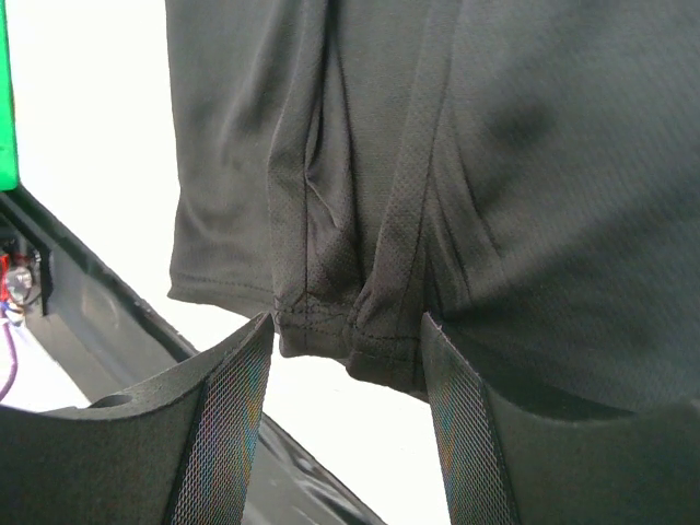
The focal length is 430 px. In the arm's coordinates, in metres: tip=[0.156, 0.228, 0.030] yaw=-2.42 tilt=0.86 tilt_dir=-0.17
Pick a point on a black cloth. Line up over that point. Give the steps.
Black cloth: pixel (479, 163)
Going straight down, the gripper lands at: (357, 316)
Error right in the image: about 0.039 m
Error up in the image: about 0.054 m
Image right, in the arm's axes = (cos(yaw), sin(yaw)) = (cos(-2.42), sin(-2.42)) = (-0.751, -0.661)
Image up, in the arm's axes = (-sin(yaw), cos(yaw)) = (0.661, -0.751)
Move = error right * image right + error up * image up = 0.039 * (-0.751, -0.661) + 0.054 * (0.661, -0.751) = (0.006, -0.066) m
New position = tip + move = (0.156, 0.228) + (0.006, -0.066) = (0.162, 0.162) m
Length of the move = sqrt(0.006^2 + (-0.066)^2) = 0.066 m
Already lined up (within 0.02 m)? 0.066 >= 0.02, so no
